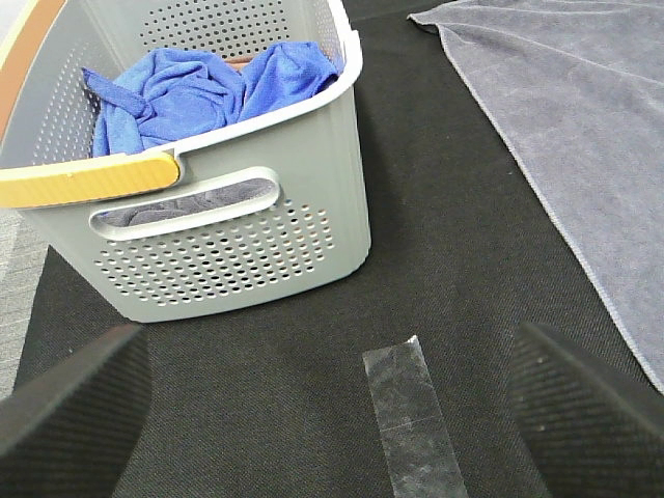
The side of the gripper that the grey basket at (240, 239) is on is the left.
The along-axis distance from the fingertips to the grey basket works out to 9.6in.
